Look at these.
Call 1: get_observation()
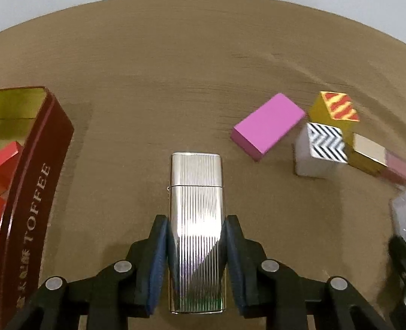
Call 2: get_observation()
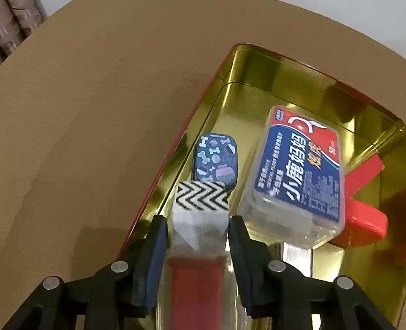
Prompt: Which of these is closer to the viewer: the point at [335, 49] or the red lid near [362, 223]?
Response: red lid near [362, 223]

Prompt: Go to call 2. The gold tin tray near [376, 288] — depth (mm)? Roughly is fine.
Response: 128

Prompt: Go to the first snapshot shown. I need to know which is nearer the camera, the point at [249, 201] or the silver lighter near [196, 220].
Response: silver lighter near [196, 220]

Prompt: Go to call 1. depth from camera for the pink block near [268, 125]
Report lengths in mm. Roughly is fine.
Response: 174

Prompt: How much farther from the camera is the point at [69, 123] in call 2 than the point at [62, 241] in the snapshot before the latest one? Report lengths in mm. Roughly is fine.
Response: 53

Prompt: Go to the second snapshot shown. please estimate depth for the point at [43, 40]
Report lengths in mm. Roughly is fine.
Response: 280

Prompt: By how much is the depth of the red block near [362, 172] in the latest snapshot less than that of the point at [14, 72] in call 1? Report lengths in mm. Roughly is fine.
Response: 81

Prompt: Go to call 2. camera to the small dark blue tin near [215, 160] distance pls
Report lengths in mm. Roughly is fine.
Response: 155

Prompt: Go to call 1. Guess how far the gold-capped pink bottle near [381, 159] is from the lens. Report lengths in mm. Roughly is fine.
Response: 168

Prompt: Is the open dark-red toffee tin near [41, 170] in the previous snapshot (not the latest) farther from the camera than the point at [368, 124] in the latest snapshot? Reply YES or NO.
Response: NO

